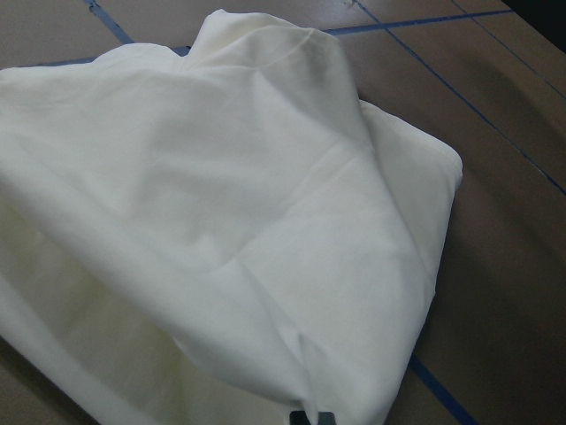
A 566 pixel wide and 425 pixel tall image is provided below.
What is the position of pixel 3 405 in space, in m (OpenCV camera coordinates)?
(-0.101, 0.068, 0.147)

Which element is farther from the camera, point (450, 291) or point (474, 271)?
point (474, 271)

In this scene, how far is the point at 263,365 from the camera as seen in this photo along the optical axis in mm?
163

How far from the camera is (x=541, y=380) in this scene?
28.6cm

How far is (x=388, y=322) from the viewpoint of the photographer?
0.222 meters

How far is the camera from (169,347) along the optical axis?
7.32 inches

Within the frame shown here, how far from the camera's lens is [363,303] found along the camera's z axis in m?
0.224

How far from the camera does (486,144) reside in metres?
0.490

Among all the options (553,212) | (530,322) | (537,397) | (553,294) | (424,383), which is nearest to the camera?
(424,383)

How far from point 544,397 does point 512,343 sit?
3.8 cm

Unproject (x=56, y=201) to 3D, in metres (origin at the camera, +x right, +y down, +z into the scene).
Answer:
(-0.100, -0.006, 0.181)

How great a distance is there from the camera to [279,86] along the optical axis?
30.5 centimetres

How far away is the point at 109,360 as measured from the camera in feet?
0.562

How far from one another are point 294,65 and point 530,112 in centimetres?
50.1

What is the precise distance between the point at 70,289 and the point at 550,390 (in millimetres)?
311

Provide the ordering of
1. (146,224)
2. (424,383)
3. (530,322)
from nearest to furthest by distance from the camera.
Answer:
(146,224)
(424,383)
(530,322)

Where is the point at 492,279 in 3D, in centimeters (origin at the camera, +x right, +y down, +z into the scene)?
(16.8, 5.2, 33.0)

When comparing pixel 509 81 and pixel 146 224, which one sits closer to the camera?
pixel 146 224

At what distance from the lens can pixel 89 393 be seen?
16.2 centimetres

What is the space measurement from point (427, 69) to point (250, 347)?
504 millimetres

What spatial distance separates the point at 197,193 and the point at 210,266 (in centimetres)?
4.5

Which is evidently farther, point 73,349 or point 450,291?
point 450,291

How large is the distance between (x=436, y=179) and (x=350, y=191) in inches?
4.60
